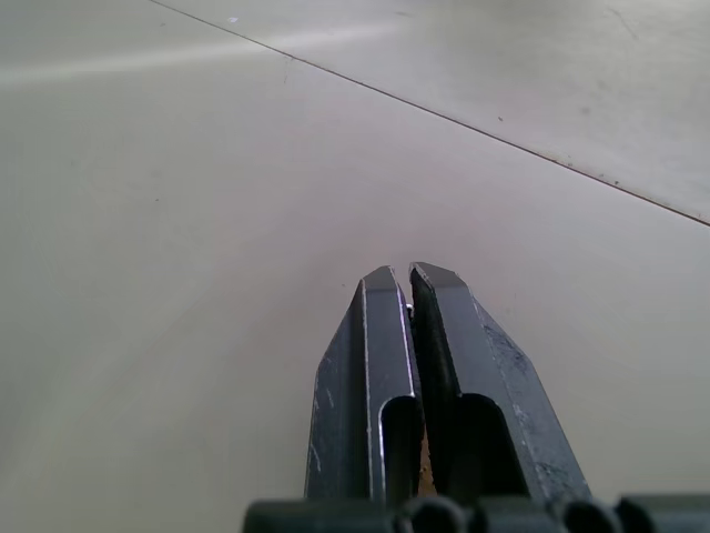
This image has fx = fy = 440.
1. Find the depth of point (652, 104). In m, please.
0.162
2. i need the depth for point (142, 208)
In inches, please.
5.4
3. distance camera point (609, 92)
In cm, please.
16.8
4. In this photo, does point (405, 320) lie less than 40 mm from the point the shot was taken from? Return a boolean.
False
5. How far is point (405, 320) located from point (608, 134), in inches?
5.0
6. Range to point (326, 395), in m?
0.063
